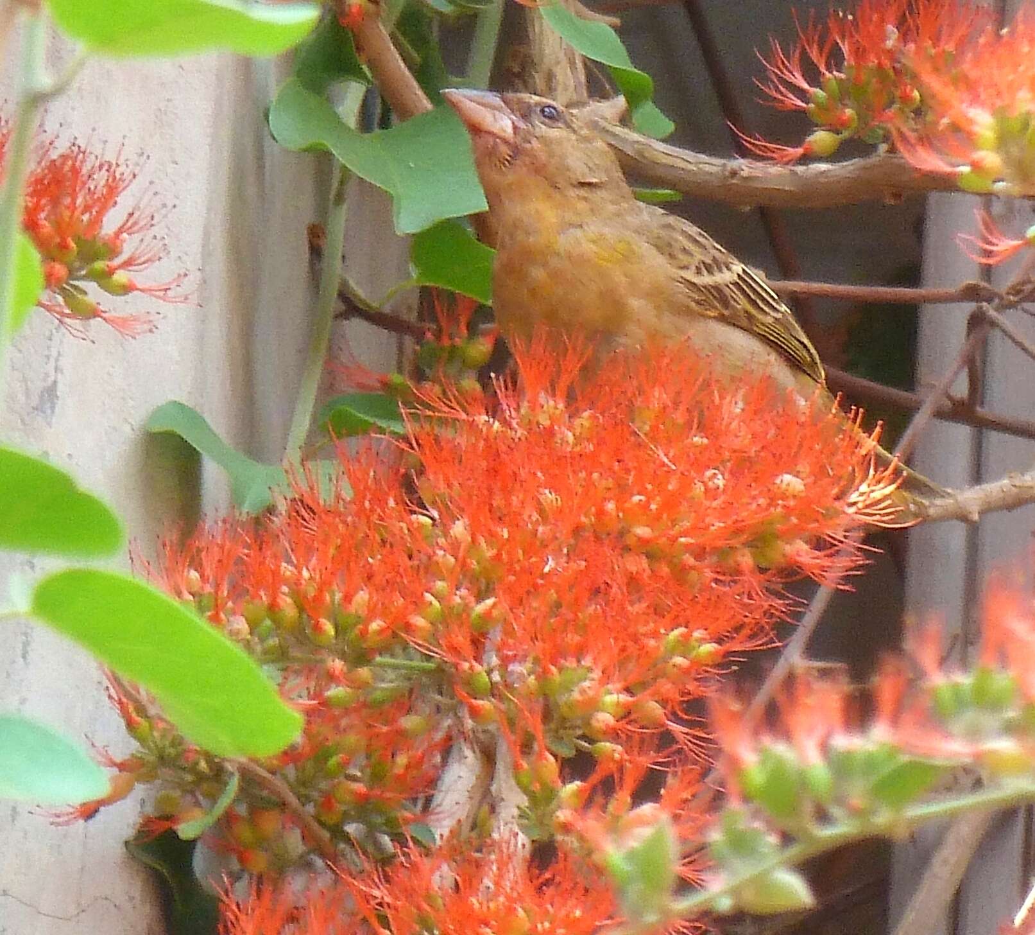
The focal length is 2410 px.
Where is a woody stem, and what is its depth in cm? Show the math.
Position in the image: (322, 319)
Opposite edges: (295, 460), (347, 170)
Span in pixels = √((347 - 295)² + (460 - 170)²) = 295 px
Real span ≈ 7.1 cm
Depth = focal length · real span / span in pixels = 2410 · 7.1 / 295 = 58.0 cm
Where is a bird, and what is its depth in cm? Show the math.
Position in the image: (620, 253)
Opposite edges: (442, 92), (943, 494)
Span in pixels = √((943 - 442)² + (494 - 92)²) = 642 px
Real span ≈ 16.7 cm
Depth = focal length · real span / span in pixels = 2410 · 16.7 / 642 = 62.7 cm
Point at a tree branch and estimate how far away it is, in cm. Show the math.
Position in the image: (768, 174)
Opposite edges: (619, 158), (954, 189)
Span in pixels = √((954 - 619)² + (189 - 158)²) = 336 px
Real span ≈ 8.5 cm
Depth = focal length · real span / span in pixels = 2410 · 8.5 / 336 = 61.0 cm
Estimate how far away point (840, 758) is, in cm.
32.0
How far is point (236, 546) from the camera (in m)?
0.455
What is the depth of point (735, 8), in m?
0.824
